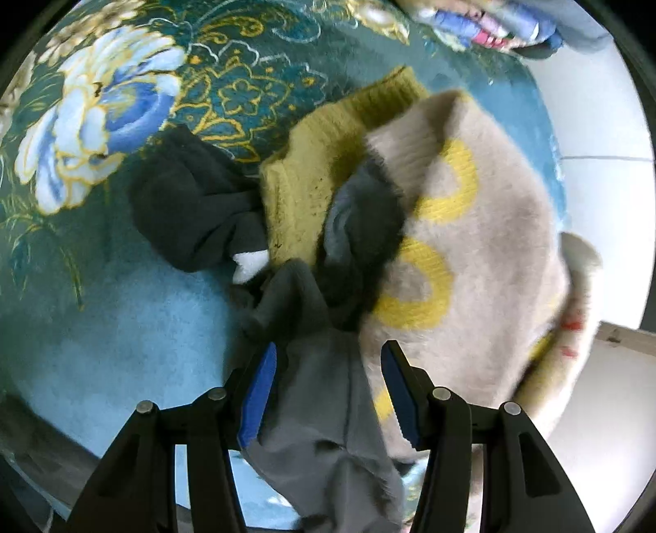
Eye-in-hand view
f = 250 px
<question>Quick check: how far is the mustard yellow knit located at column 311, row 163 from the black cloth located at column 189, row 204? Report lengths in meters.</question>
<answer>0.084m</answer>
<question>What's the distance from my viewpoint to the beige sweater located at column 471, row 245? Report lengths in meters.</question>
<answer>0.123m</answer>
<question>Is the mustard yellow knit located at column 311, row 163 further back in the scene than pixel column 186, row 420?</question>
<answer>Yes</answer>
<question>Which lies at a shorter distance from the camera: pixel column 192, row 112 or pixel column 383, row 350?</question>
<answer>Pixel column 383, row 350</answer>
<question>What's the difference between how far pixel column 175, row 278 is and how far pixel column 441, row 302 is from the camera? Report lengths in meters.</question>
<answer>0.052m</answer>
